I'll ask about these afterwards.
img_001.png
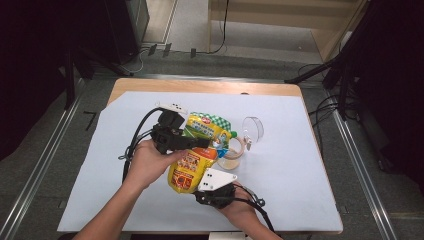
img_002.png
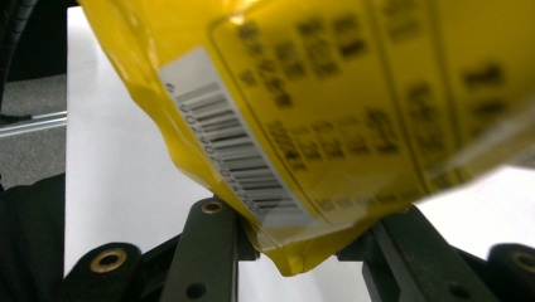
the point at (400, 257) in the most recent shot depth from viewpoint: 5.7cm
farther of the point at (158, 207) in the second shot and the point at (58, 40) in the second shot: The point at (58, 40) in the second shot
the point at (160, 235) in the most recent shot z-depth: 15.8cm
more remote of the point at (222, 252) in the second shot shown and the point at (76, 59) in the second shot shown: The point at (76, 59) in the second shot shown
